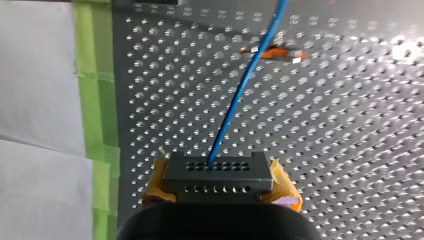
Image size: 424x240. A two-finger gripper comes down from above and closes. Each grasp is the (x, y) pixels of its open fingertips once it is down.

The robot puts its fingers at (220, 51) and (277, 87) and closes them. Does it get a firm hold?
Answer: Yes

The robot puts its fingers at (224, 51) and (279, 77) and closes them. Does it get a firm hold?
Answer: Yes

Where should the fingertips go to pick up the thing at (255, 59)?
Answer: [[241, 47], [272, 64]]

